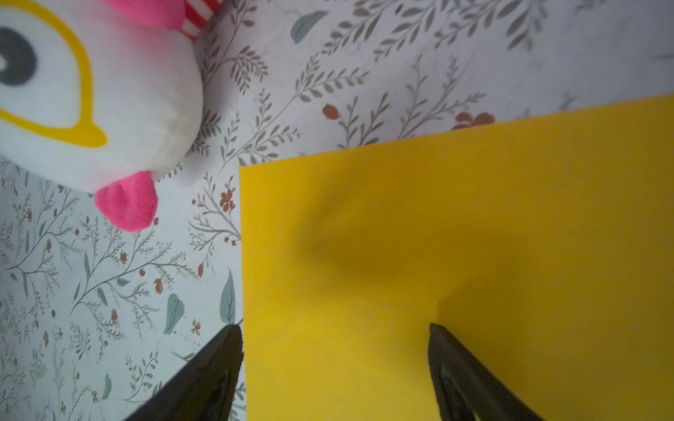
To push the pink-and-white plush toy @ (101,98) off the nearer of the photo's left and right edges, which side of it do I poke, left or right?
right
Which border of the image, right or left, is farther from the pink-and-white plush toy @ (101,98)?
right
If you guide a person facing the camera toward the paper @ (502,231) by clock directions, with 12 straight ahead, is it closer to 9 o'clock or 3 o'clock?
9 o'clock
